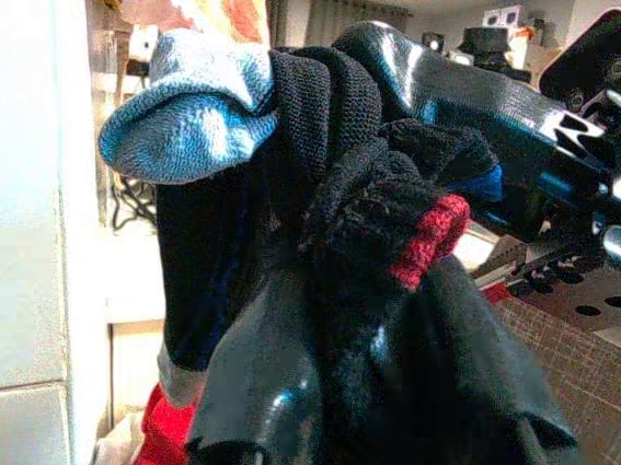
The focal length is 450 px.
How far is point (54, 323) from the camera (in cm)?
23.3
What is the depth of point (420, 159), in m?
0.091
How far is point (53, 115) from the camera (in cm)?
20.2
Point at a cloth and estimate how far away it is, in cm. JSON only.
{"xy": [203, 116], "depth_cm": 7.6}
